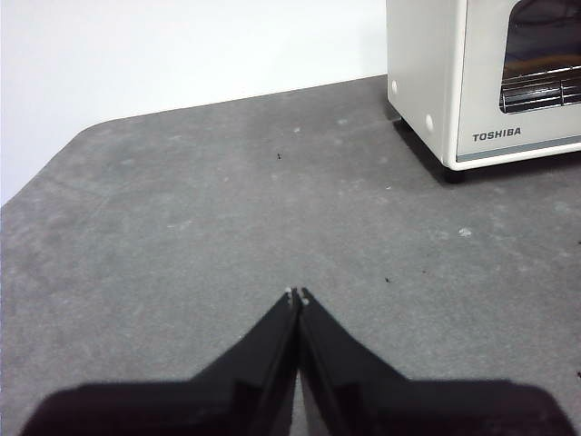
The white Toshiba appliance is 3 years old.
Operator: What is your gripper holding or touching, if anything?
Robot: Nothing
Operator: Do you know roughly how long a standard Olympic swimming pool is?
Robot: 50 metres
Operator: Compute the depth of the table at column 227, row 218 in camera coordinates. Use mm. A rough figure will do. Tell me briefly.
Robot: 405mm.
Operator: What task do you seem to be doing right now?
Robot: No clear task yet
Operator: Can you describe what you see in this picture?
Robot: A dark gripper is over a mostly bare, speckled dark grey surface, with part of a white Toshiba appliance at the top right and a pale wall behind.
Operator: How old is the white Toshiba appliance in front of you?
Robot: The white Toshiba appliance is 3 years old.
